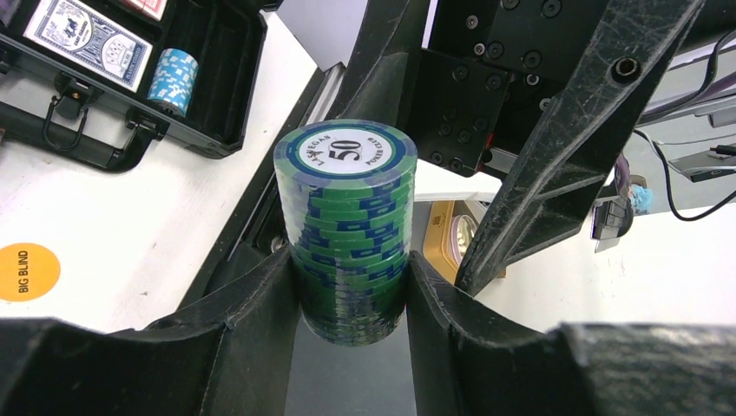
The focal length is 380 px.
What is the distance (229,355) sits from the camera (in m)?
0.070

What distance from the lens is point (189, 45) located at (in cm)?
45.1

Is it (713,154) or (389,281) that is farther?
(713,154)

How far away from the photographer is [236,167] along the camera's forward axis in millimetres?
494

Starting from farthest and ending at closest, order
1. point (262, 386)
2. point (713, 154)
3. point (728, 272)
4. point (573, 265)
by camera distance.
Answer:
point (573, 265), point (728, 272), point (713, 154), point (262, 386)

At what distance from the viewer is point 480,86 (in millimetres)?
159

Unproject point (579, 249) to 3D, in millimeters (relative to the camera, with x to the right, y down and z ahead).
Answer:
(1180, 202, 2060)

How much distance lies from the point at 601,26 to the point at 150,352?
13.7cm

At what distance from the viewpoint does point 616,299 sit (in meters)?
1.832

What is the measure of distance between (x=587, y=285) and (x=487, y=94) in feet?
6.994

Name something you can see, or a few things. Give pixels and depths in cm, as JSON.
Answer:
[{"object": "card deck", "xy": [87, 43], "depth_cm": 35.3}]

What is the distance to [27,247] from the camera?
314 millimetres

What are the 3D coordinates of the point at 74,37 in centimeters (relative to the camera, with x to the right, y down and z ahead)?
(-27.2, -16.3, 34.5)

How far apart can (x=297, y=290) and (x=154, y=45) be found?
0.406 meters

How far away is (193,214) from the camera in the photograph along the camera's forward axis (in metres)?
0.436

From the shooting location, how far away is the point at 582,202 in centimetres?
14.9

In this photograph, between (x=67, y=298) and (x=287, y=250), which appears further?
(x=67, y=298)
